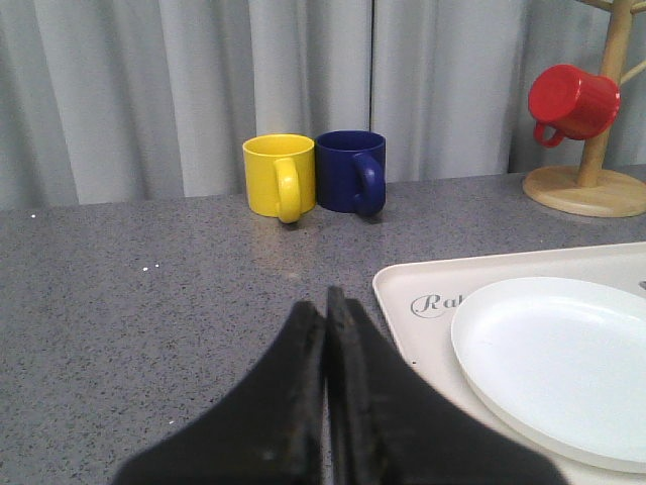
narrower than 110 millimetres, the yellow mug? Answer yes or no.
Yes.
